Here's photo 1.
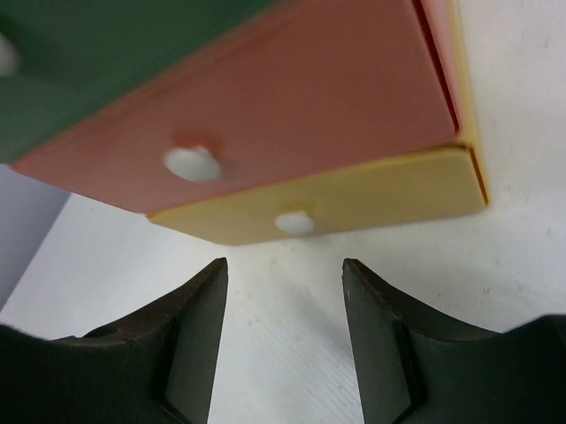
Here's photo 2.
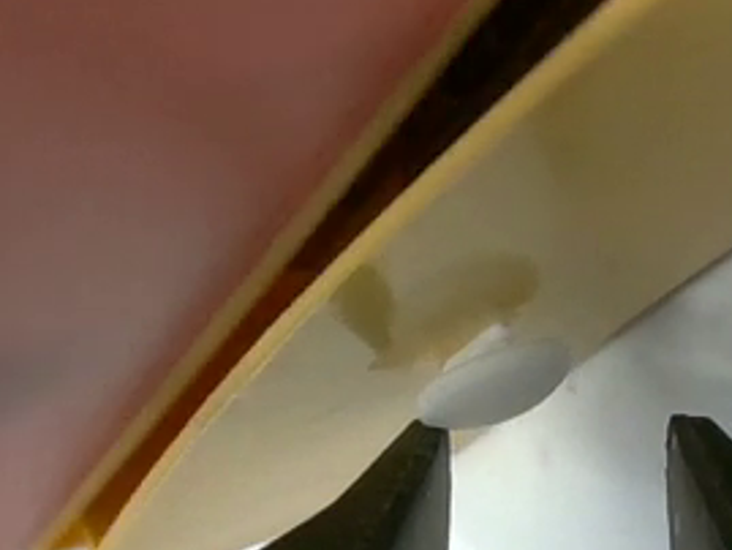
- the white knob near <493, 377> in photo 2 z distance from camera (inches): 5.5
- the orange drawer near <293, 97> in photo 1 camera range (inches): 4.2
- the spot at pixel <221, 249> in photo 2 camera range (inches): 4.2
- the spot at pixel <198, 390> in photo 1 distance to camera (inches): 4.0
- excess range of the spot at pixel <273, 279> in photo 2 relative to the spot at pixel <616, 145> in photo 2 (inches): 0.9
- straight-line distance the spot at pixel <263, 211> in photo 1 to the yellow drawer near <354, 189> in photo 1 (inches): 2.2
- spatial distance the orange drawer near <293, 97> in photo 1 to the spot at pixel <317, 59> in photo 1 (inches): 0.7
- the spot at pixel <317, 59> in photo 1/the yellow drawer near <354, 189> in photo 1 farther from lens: yellow drawer near <354, 189> in photo 1
